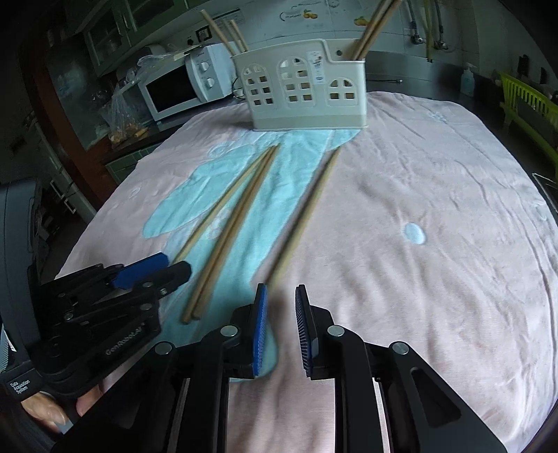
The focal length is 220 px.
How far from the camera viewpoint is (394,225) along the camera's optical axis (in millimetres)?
157

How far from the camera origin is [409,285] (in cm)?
12.4

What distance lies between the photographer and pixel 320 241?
165 mm

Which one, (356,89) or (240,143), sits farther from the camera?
(240,143)

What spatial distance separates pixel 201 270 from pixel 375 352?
0.148 meters

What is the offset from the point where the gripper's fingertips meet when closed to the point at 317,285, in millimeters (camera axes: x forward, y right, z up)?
(13, 26, 4)

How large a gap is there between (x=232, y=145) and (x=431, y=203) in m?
0.291

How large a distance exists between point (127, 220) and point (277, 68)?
0.307 m

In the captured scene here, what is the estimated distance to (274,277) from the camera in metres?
0.153

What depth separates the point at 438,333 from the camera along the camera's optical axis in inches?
3.83

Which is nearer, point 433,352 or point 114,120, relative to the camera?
point 433,352

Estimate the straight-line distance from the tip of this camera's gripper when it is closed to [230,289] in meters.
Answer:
0.045

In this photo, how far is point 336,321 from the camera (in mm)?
124

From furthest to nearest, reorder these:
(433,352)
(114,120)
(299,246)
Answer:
(114,120) > (299,246) > (433,352)

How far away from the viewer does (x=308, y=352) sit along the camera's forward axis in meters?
0.071

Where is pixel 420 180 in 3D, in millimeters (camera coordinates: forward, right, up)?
(182, 148, 59)

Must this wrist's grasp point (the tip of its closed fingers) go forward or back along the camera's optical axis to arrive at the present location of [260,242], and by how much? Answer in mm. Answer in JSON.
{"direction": "forward", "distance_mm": 48}

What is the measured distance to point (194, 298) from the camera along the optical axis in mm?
155

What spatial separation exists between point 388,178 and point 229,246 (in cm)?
16.9

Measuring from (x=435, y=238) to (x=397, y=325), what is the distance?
0.263 ft

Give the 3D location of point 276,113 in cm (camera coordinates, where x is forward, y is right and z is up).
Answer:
(29.9, -0.3, 19.5)

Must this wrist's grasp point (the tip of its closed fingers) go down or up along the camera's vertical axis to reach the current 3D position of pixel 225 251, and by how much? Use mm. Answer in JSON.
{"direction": "up", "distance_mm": 24}

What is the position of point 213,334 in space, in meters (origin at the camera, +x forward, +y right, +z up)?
(0.073, -0.025, -0.037)

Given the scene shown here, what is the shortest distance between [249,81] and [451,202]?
31.8 cm

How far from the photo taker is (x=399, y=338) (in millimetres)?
105

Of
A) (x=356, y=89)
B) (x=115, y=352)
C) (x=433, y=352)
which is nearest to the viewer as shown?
(x=115, y=352)

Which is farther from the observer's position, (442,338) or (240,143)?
(240,143)
